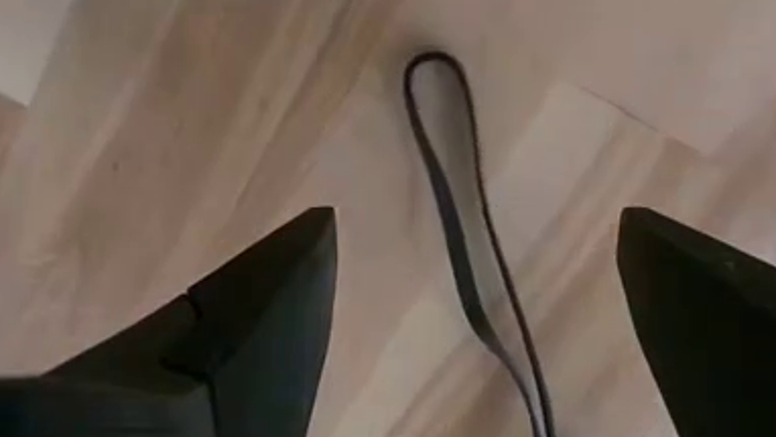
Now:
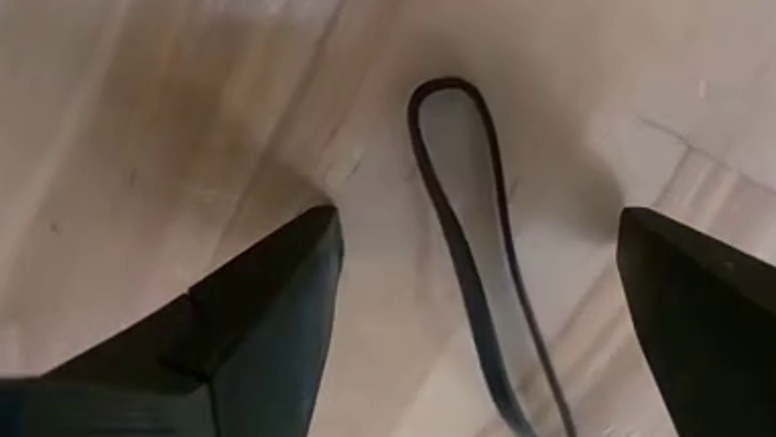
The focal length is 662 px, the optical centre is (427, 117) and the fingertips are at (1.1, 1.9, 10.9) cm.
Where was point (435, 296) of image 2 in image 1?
[422, 233]
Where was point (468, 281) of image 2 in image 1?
[450, 225]
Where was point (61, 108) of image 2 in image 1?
[127, 70]
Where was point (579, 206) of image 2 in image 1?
[539, 161]
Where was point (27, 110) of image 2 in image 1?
[99, 71]
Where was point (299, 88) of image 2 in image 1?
[317, 58]
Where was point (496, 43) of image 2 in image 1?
[472, 26]
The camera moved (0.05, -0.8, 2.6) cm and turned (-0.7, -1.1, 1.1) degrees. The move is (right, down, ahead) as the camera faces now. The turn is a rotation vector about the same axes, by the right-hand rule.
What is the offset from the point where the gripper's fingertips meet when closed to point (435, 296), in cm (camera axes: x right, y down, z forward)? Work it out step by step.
Same point in image 1: (422, 233)
Lens distortion: small
With the camera's turn undone = (422, 233) rotated by (0.7, 1.1, -1.1) degrees = (437, 225)
Disparity in y = 225 - 296 = -71 px
Pixels from centre = 225 - 117 = 108 px
Depth = (focal length * move down - pixels from centre * move ahead) / disparity = (662 * (-0.8) - 108 * 2.6) / (-71) = (-529.6 - 280.8) / (-71) = -810.4 / (-71) = 11.4 cm
Right of the camera = (x - centre x) * depth / focal length = (435 - 427) * 11.4 / 662 = 0.1 cm
Down from the camera = (y - centre y) * depth / focal length = (296 - 117) * 11.4 / 662 = 3.1 cm
Offset = (right, down, depth) - fingertips = (0.1, 3.1, 11.4) - (1.1, 1.9, 10.9) = (-1.0, 1.2, 0.5) cm
Is that point where the fingertips would close? maybe
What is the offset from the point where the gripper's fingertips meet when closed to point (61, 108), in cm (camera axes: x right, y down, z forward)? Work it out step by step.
Same point in image 1: (127, 70)
Lens distortion: small
With the camera's turn undone = (127, 70) rotated by (0.7, 1.1, -1.1) degrees = (141, 68)
Disparity in x = 141 - 61 = 80 px
Pixels from centre = 141 - 427 = -286 px
Depth = (focal length * move right - pixels from centre * move ahead) / disparity = (662 * 0.05 - (-286) * 2.6) / 80 = (33.1 - (-743.6)) / 80 = 776.7 / 80 = 9.7 cm
Right of the camera = (x - centre x) * depth / focal length = (61 - 427) * 9.7 / 662 = -5.4 cm
Down from the camera = (y - centre y) * depth / focal length = (108 - 117) * 9.7 / 662 = -0.1 cm
Offset = (right, down, depth) - fingertips = (-5.4, -0.1, 9.7) - (1.1, 1.9, 10.9) = (-6.5, -2.0, -1.2) cm
Is that point where the fingertips would close? no
